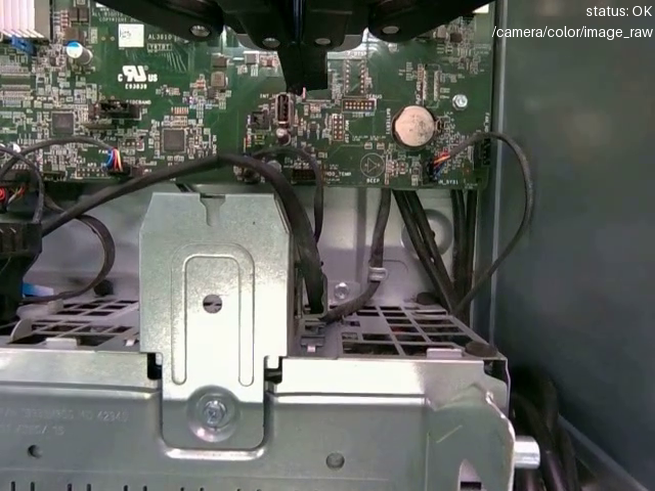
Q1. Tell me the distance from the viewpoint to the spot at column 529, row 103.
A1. 17 centimeters

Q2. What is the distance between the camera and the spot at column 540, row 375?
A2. 15 centimeters

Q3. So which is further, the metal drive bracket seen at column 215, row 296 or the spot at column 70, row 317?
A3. the spot at column 70, row 317

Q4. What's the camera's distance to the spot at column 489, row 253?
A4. 21 centimeters

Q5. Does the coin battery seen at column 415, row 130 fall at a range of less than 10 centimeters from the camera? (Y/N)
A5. N

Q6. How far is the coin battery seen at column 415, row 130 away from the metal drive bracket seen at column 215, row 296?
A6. 13 centimeters

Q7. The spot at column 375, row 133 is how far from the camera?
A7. 21 centimeters

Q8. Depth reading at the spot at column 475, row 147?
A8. 21 centimeters

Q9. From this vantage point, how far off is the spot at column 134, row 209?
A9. 22 centimeters

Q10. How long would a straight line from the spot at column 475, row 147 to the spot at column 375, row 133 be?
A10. 5 centimeters

